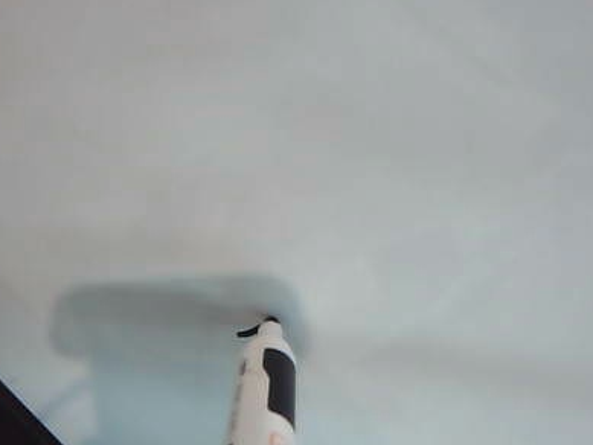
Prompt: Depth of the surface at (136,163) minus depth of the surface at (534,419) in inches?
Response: 1.6 inches

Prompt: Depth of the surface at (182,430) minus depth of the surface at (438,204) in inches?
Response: 3.8 inches

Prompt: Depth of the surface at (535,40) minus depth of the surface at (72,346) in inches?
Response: -5.5 inches

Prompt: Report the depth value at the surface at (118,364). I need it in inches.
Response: 10.1 inches

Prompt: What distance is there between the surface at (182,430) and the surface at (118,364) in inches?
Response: 1.4 inches

